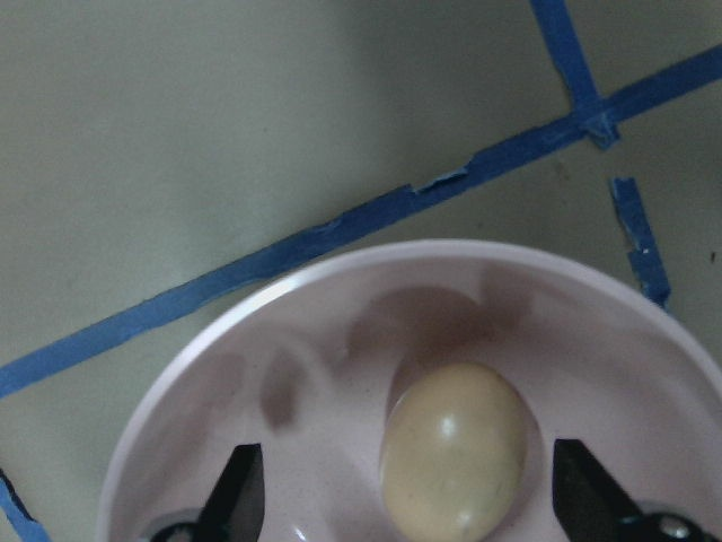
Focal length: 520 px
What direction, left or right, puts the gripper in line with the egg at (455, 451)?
Right

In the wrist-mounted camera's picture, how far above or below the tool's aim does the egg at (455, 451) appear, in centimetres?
0.9 cm up

